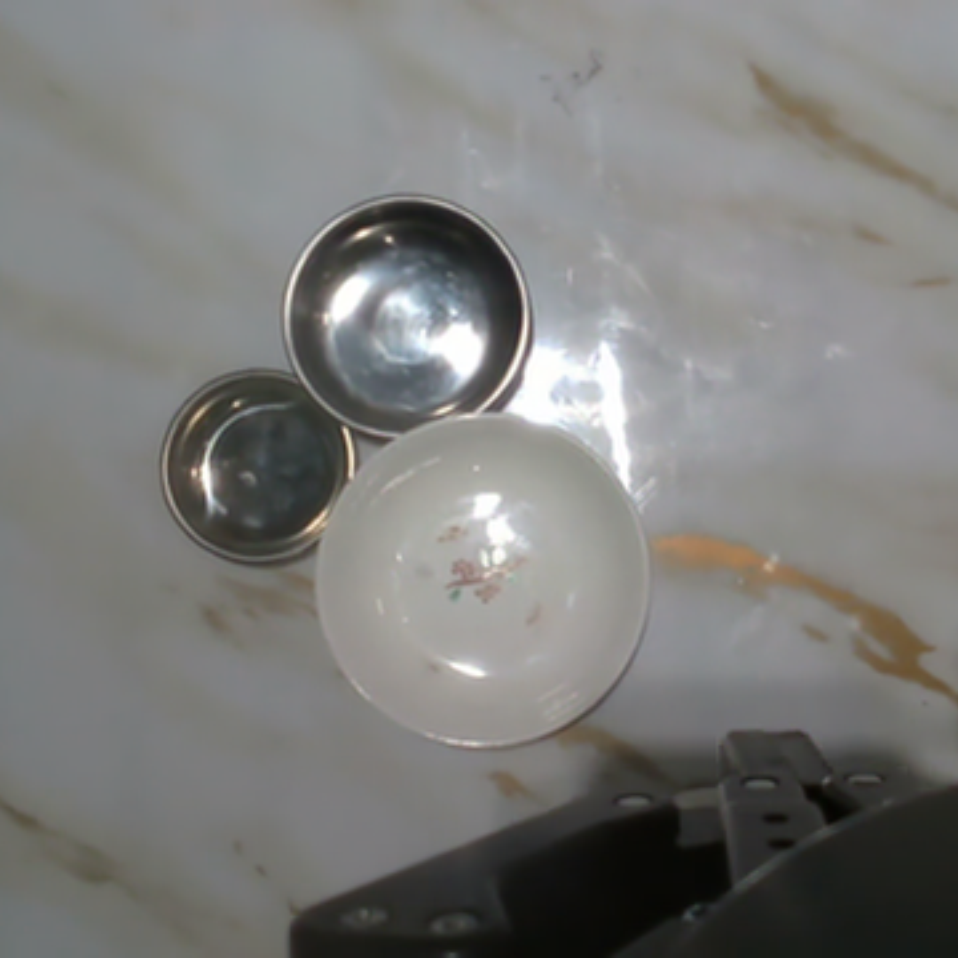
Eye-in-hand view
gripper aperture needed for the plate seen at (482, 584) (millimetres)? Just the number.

104

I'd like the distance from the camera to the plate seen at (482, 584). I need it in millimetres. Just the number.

381

